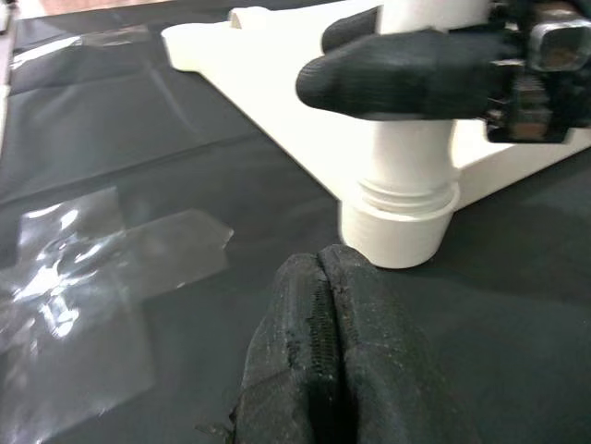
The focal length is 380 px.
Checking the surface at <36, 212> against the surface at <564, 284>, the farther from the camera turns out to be the surface at <36, 212>.
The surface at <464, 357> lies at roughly 0.168 m from the camera.
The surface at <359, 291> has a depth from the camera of 0.071 m.
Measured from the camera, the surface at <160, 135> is 0.319 m away.
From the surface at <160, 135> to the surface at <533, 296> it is 0.290 m.
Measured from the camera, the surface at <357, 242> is 0.193 m away.
